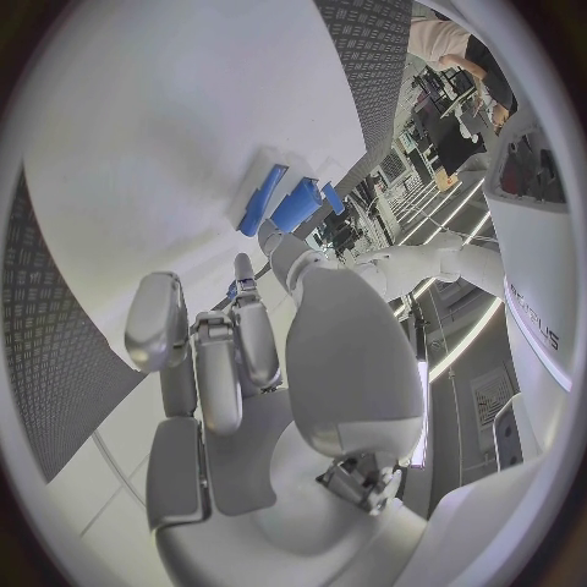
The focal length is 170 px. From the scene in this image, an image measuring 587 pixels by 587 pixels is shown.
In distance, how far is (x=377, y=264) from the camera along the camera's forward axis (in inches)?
14.39

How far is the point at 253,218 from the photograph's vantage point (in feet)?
0.364

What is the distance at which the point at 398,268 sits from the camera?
35.9cm

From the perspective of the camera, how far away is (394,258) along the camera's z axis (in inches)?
14.35

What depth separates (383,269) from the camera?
0.361 metres

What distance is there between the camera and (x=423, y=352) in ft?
1.925

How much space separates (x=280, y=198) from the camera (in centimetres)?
12.6

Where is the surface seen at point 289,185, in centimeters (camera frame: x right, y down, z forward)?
(0.0, -6.6, 11.6)

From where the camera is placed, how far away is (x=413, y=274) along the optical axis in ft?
1.164

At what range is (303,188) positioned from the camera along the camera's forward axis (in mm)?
119

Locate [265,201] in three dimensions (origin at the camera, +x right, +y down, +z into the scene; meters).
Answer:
(-0.016, -0.050, 0.105)

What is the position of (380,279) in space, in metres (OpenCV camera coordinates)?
(0.216, -0.024, 0.352)
